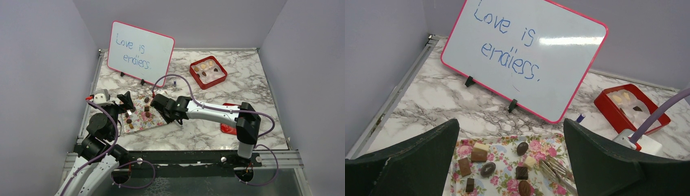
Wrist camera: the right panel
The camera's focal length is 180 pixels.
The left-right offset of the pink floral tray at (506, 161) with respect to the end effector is 2.3 cm to the left.
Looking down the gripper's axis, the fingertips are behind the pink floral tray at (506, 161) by 7.8 cm.
